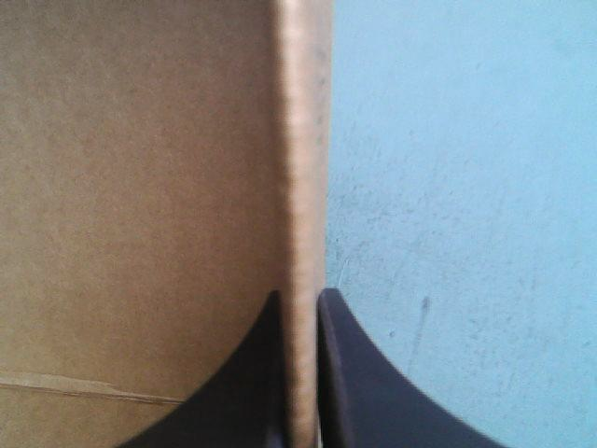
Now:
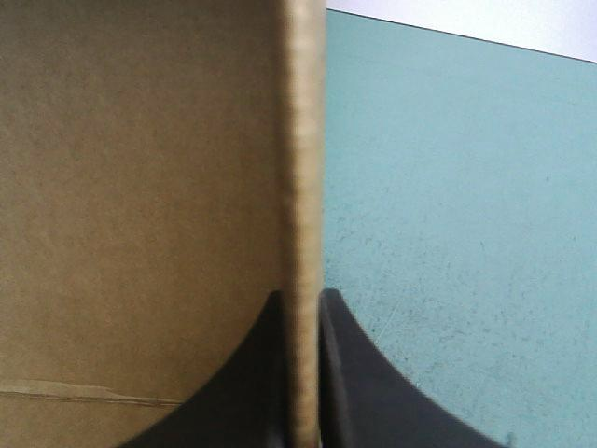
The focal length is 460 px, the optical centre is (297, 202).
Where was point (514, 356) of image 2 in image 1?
[434, 232]
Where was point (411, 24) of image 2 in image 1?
out of view
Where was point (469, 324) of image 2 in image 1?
[395, 207]
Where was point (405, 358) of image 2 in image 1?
[337, 239]
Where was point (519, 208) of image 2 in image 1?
[445, 101]
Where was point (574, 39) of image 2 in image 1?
out of view
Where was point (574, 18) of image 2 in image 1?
out of view
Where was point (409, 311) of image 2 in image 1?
[342, 198]
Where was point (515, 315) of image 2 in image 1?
[436, 197]
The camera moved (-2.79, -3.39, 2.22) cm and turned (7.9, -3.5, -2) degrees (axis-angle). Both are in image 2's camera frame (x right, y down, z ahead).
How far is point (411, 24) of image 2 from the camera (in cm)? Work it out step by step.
In image 1: out of view, so can't triangulate
Depth ≈ 48.7 cm
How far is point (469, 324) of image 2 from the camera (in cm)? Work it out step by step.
In image 1: (395, 207)
Lens distortion: small
With the camera's turn undone = (395, 207) rotated by (-7.9, 3.5, 2) degrees = (425, 276)
Disparity in y = 276 − 324 = -48 px
Pixels from centre = 276 − 202 = 74 px
Depth = (focal length × move down − pixels from centre × move ahead) / disparity = (460 × (-3.39) − 74 × 2.22) / (-48) = (-1559.4 − 164.28) / (-48) = -1723.68 / (-48) = 35.9 cm
